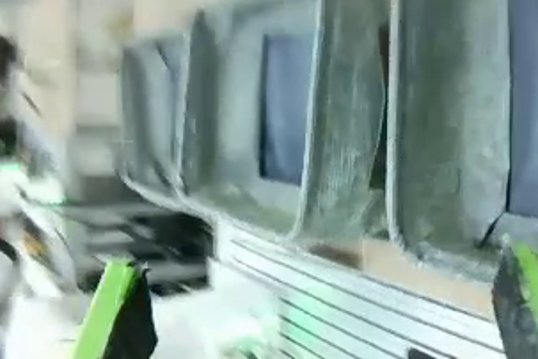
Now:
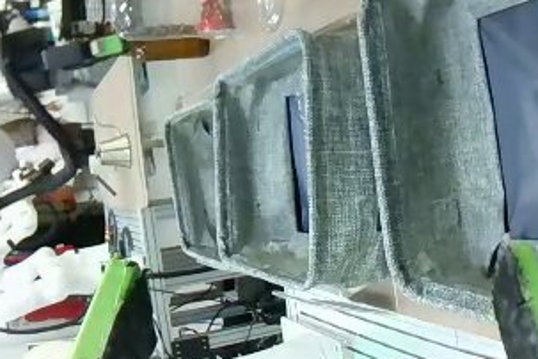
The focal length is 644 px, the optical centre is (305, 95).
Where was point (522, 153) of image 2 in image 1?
[537, 130]
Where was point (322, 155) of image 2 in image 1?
[324, 104]
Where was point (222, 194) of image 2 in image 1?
[186, 131]
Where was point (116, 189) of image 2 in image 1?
[43, 109]
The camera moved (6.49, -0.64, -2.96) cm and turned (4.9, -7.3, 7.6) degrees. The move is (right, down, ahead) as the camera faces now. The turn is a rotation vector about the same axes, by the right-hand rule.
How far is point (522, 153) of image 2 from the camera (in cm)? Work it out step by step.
Same point in image 1: (537, 130)
Lens distortion: too large to triangulate
Estimated depth ≈ 42.3 cm
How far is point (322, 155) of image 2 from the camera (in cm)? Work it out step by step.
Same point in image 1: (324, 104)
Lens distortion: small
With the camera's turn undone = (324, 104) rotated by (-4.9, 7.3, -7.6) degrees = (412, 151)
Disparity in x = 412 − 322 = 90 px
Pixels from centre = 412 − 305 = 107 px
Depth = (focal length × move right − pixels from centre × move ahead) / disparity = (644 × 6.49 − 107 × (-2.96)) / 90 = (4179.56 − (-316.72)) / 90 = 4496.28 / 90 = 50.0 cm
